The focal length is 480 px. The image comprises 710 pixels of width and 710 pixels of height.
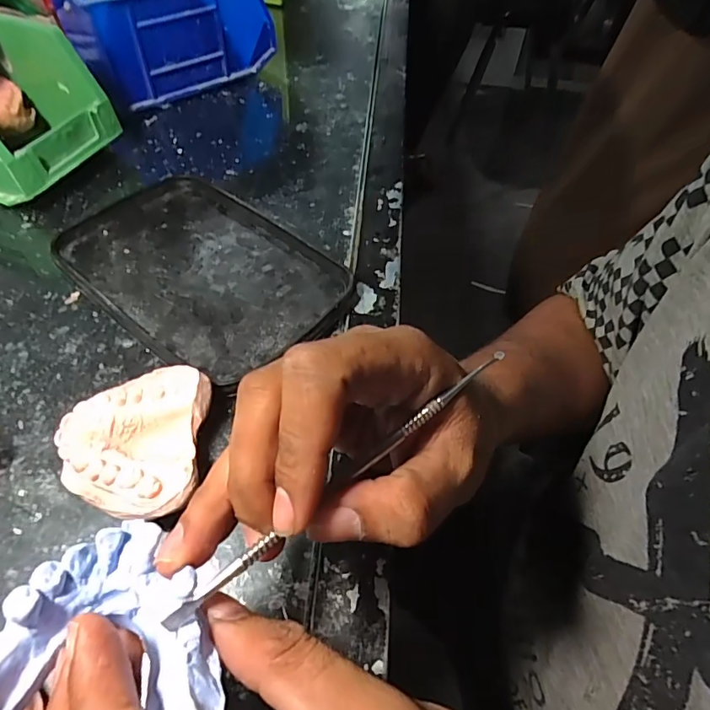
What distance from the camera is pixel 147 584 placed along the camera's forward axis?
14.2 centimetres

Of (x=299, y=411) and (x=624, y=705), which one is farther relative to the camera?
(x=624, y=705)

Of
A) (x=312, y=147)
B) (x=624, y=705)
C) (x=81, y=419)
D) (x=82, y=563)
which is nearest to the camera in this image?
(x=82, y=563)

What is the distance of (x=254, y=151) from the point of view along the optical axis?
407 millimetres

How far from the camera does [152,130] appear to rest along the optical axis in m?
0.425

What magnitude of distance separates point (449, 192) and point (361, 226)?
4.616 feet

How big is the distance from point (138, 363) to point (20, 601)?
161 mm

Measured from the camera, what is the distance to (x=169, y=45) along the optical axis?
0.420 m

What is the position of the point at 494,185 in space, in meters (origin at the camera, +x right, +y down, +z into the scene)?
(0.484, -0.586, 1.661)

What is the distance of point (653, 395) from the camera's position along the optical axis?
0.804 ft

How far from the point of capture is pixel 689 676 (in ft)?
0.701

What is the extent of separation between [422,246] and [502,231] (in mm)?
292

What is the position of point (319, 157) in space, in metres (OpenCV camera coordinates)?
(-0.030, -0.165, 0.399)

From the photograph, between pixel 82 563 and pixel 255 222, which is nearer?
pixel 82 563

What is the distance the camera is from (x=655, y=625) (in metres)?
0.234

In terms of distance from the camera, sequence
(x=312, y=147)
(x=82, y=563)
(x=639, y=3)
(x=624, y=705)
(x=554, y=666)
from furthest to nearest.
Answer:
(x=639, y=3)
(x=312, y=147)
(x=554, y=666)
(x=624, y=705)
(x=82, y=563)

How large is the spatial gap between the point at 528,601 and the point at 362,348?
270mm

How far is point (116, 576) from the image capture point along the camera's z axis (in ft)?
0.463

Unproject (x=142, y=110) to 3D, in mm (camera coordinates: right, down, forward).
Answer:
(-193, -221, 433)

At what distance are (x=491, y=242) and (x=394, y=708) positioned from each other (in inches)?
65.82

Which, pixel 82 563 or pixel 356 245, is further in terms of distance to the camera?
pixel 356 245

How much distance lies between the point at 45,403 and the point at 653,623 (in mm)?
328

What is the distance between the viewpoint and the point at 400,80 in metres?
0.494
